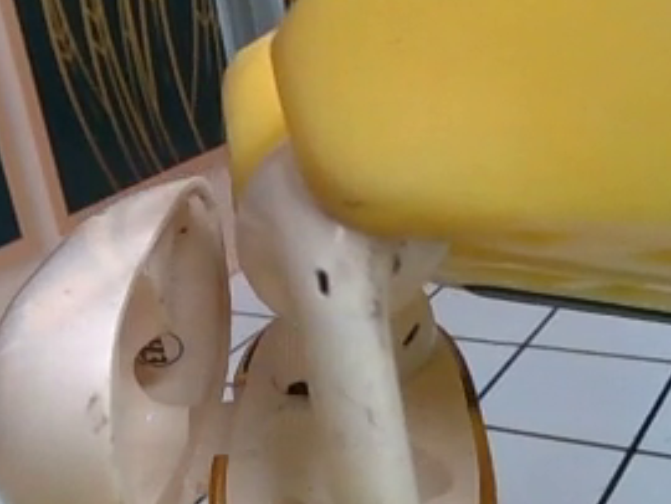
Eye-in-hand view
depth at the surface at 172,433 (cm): 8.0
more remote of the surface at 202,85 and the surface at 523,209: surface at 202,85
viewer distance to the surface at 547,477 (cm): 50.3
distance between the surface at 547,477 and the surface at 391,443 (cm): 46.0
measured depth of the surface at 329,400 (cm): 6.6
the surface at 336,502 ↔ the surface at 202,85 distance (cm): 77.8
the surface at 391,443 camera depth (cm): 6.6
